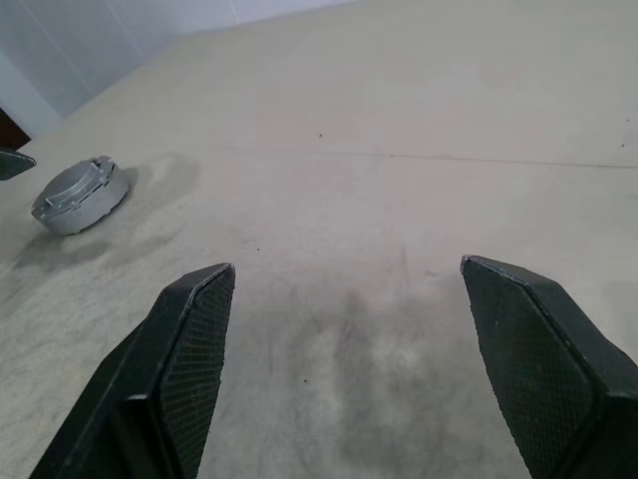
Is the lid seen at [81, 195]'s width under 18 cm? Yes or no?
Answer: yes
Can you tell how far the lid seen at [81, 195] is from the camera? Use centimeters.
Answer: ~32.4 cm
